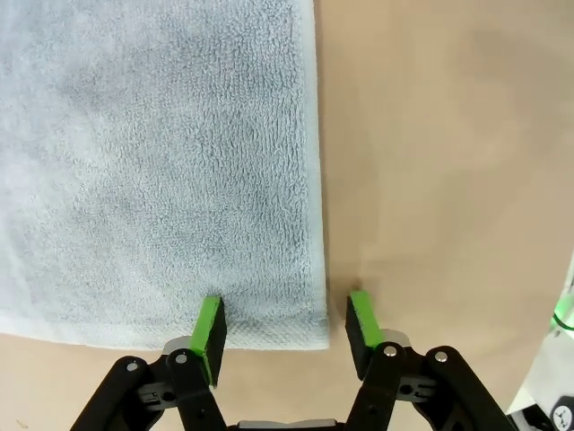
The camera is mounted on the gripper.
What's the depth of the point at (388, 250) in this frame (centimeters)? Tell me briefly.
Somewhere near 14.3 centimetres.

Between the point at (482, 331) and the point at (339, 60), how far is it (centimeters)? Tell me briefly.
The distance is about 16.5 centimetres.

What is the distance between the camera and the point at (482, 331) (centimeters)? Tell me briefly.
Close to 16.0 centimetres.

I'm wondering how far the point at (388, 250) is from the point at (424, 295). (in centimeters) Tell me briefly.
roughly 3.4 centimetres

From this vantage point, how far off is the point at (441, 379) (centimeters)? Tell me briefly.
Depth: 8.9 centimetres.

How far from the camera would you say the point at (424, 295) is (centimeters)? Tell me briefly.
The depth is 15.1 centimetres.

